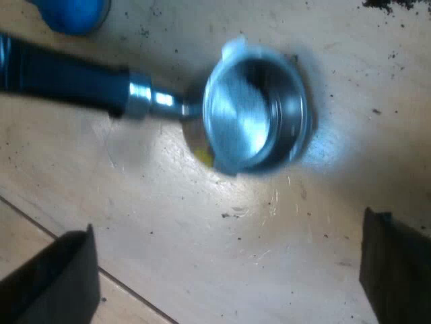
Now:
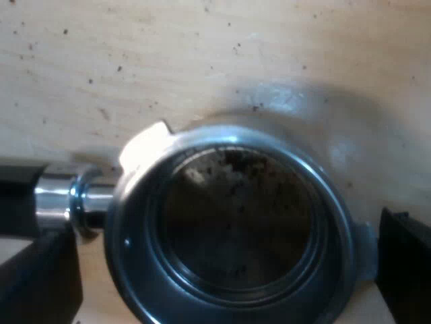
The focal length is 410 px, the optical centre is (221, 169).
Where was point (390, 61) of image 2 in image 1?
[361, 147]
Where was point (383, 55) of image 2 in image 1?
[358, 143]
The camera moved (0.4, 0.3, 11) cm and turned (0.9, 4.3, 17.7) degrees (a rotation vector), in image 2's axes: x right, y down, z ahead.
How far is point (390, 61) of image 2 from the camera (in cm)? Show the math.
In image 1: (361, 147)
Lens distortion: small
Corrected for the turn = (361, 147) rotated by (-0.9, -4.3, -17.7) degrees = (316, 118)
Parallax in x = 316 - 390 = -74 px
Pixels from centre = 316 - 221 = 95 px
Depth = (focal length * move right - pixels from centre * move ahead) / parallax = (410 * 0.4 - 95 * 11) / (-74) = (164 - 1045) / (-74) = -881 / (-74) = 11.9 cm
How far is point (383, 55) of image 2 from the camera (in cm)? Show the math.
In image 1: (358, 143)
Lens distortion: small
Corrected for the turn = (358, 143) rotated by (-0.9, -4.3, -17.7) degrees = (312, 115)
Parallax in x = 312 - 383 = -71 px
Pixels from centre = 312 - 221 = 91 px
Depth = (focal length * move right - pixels from centre * move ahead) / parallax = (410 * 0.4 - 91 * 11) / (-71) = (164 - 1001) / (-71) = -837 / (-71) = 11.8 cm
